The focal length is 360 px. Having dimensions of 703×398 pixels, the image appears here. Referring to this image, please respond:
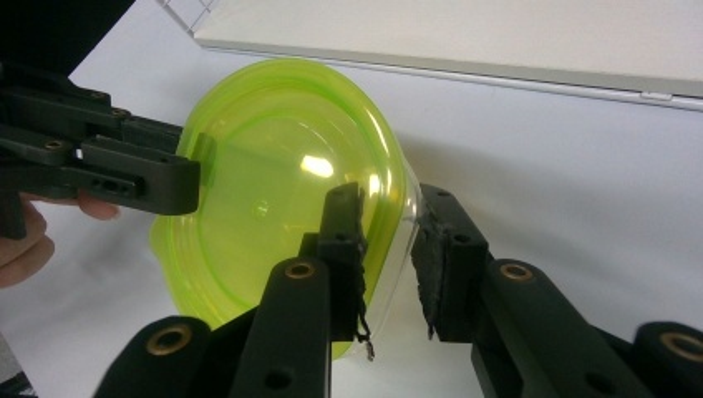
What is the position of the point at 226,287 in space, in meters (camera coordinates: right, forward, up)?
(-0.047, 0.137, -0.034)

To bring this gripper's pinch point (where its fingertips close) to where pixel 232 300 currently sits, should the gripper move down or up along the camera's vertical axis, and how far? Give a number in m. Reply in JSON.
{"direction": "down", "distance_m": 0.032}

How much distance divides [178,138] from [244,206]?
0.045m

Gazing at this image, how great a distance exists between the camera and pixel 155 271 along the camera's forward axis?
0.740 feet

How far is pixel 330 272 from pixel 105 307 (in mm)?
224

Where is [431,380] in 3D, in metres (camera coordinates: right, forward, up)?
(0.031, 0.139, -0.071)

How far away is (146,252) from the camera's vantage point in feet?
0.775

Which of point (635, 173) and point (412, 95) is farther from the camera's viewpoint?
point (412, 95)

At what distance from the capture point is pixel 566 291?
135 mm

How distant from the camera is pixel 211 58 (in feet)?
1.043

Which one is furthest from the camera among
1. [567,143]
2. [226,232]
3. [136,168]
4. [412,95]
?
[412,95]

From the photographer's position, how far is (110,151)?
12.6 centimetres

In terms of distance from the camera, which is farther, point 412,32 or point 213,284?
point 412,32

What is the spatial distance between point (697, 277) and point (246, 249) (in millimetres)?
158

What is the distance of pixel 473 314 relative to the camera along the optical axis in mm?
75

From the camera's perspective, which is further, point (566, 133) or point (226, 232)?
point (566, 133)

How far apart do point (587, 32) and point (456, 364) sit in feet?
0.521

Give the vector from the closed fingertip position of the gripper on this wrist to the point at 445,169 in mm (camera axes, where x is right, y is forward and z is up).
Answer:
(38, 66, 21)

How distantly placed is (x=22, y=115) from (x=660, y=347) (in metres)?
0.219

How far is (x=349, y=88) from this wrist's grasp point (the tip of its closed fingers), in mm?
40

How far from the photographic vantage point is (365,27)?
0.758 feet

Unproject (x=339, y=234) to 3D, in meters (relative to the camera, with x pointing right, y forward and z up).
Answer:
(-0.002, 0.077, -0.008)

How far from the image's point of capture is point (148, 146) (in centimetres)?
15.7

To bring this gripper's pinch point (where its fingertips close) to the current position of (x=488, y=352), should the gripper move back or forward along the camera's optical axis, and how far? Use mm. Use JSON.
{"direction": "back", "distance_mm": 43}

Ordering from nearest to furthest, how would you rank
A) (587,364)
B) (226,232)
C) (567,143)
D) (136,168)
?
(587,364), (136,168), (226,232), (567,143)

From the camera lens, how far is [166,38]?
37.3cm

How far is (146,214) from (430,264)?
0.778 ft
